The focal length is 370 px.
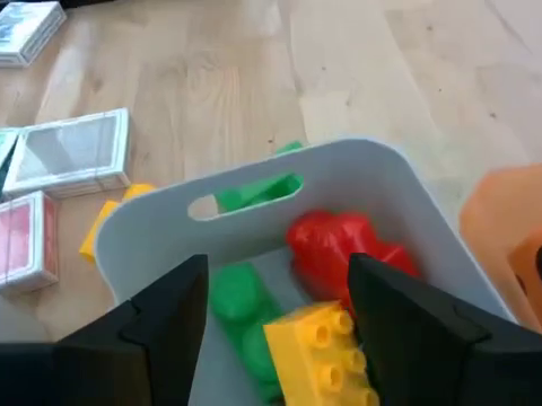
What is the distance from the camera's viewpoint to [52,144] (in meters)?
0.267

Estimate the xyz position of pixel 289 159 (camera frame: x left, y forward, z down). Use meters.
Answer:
(-0.008, 0.166, -0.020)

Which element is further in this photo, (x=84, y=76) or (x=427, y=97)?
(x=84, y=76)

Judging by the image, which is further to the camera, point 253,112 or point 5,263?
point 253,112

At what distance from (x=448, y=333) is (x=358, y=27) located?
33.8cm

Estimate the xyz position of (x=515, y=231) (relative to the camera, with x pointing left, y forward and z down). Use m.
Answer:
(-0.108, 0.169, 0.013)

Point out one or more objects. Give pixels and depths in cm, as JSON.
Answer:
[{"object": "small grey tray", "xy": [410, 214], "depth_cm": 16.0}, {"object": "studded yellow brick", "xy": [322, 341], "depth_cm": 14.1}, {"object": "rounded green brick", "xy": [238, 296], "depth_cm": 17.6}, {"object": "glossy red brick", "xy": [331, 247], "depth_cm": 15.6}]

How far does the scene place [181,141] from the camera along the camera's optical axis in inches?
11.13

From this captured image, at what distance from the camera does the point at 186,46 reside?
351 millimetres

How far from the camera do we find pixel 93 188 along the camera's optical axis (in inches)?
10.11

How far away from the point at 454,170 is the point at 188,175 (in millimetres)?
182

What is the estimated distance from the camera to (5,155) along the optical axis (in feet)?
0.874

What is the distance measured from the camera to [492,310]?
127 millimetres

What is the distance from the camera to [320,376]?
0.136 m

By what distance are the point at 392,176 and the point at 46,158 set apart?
0.794ft

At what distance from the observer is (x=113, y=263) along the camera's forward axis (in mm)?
153

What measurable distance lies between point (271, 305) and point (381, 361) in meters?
0.103

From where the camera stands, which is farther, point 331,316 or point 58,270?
point 58,270
